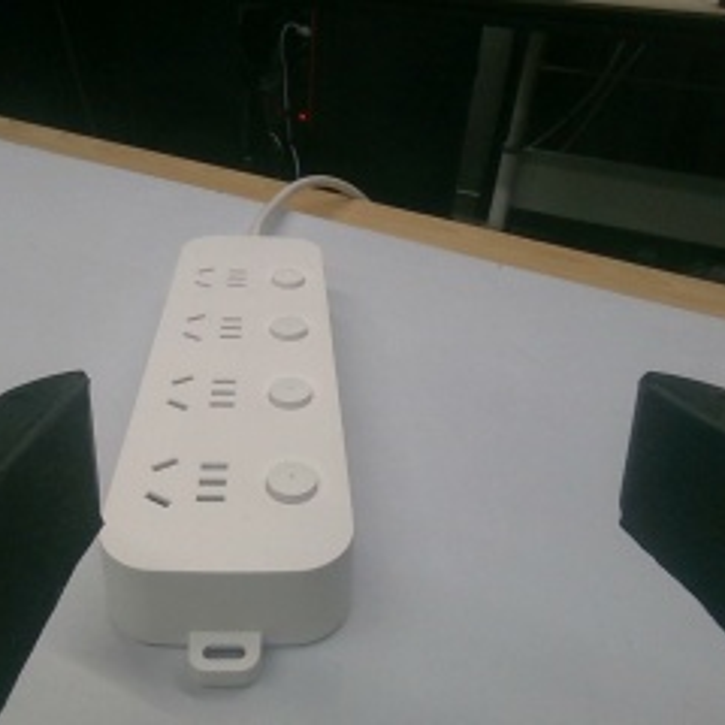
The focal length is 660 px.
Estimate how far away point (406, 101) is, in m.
1.902
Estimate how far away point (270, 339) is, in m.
0.247
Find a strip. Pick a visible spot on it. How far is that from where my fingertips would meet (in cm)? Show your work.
Where the fingertips would meet: at (337, 413), depth ≈ 11.2 cm
Strip: at (237, 409), depth ≈ 21.0 cm
Ahead = object depth - fingertip depth = 21.0 - 11.2 = 9.8 cm
Right of the fingertips ≈ -2.4 cm
Down from the fingertips ≈ 0.6 cm
Distance = √(ahead² + right² + down²) = √(9.8² + (-2.4)² + 0.6²) = 10.1 cm
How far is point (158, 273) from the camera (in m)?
0.354
